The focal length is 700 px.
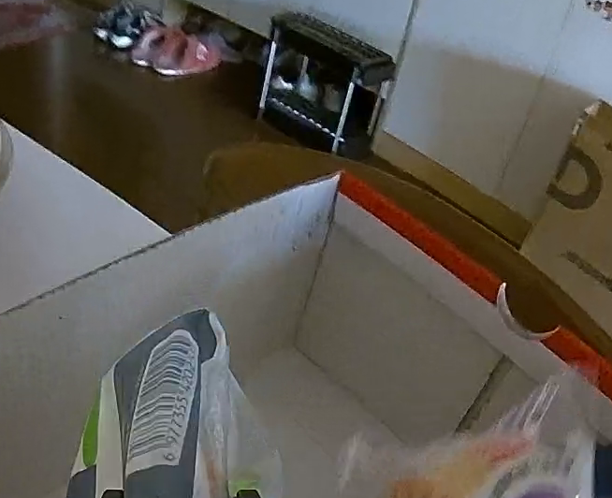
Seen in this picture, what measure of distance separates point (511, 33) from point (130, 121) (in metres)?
1.139

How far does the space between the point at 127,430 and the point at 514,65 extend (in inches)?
71.59

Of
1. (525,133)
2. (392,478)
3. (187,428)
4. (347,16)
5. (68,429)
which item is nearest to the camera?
(187,428)

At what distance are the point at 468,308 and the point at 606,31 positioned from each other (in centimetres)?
157.2

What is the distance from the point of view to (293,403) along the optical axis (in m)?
0.342

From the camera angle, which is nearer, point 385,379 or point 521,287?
point 385,379

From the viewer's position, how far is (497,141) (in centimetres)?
188.3

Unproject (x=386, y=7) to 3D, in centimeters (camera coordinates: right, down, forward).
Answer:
(25.0, -70.2, 196.0)

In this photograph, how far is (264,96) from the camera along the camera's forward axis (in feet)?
6.976

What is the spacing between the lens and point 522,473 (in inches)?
6.91

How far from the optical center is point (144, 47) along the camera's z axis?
7.823ft

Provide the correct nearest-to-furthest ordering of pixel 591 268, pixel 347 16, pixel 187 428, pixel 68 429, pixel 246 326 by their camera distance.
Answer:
pixel 187 428 → pixel 68 429 → pixel 246 326 → pixel 591 268 → pixel 347 16

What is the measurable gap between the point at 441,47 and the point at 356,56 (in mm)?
242

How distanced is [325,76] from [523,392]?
186.1 centimetres

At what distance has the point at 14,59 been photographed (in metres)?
2.269

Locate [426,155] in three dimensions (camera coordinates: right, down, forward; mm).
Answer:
(360, -278, 2056)

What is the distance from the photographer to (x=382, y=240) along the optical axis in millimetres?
306

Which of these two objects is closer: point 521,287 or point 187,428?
point 187,428

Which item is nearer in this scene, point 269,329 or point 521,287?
point 269,329

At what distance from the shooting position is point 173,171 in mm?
1909

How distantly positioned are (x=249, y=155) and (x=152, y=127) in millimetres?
1657

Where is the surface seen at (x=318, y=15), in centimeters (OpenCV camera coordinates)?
(5.8, -72.9, 211.5)

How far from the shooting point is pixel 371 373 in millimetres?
338
